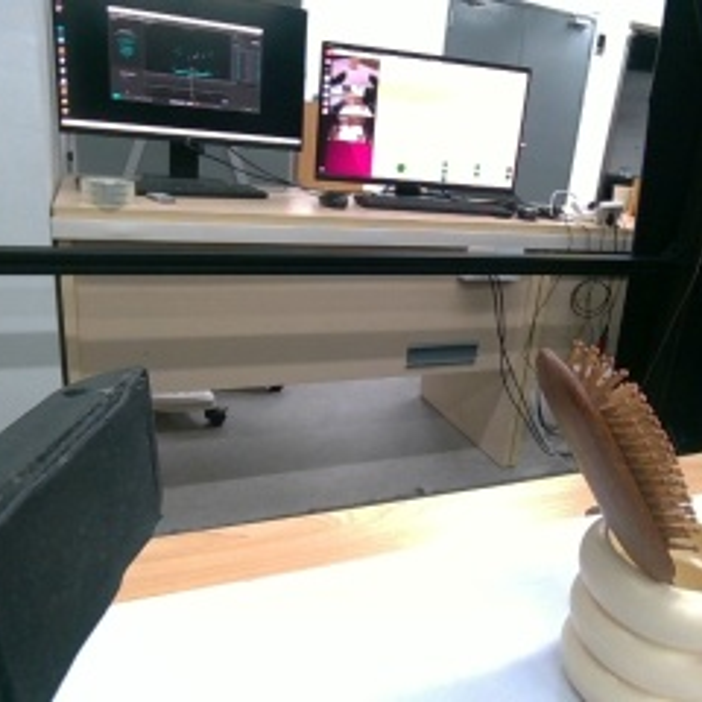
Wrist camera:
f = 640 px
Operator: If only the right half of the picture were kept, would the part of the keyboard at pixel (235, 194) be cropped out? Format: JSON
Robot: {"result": "yes"}
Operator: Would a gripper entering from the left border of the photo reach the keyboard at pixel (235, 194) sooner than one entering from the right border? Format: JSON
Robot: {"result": "yes"}
